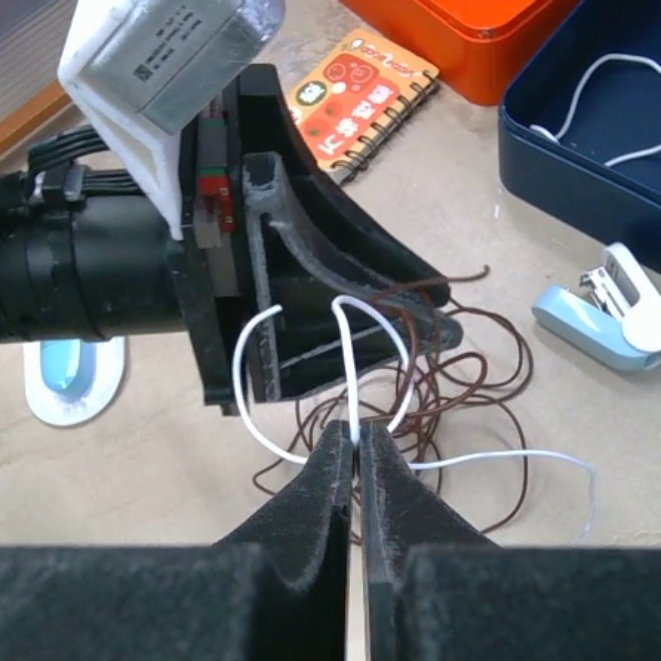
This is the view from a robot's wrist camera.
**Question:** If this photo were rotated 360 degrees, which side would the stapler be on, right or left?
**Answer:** right

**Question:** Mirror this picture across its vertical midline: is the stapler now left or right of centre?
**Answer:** left

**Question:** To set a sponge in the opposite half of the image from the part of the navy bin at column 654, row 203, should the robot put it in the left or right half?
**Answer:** left

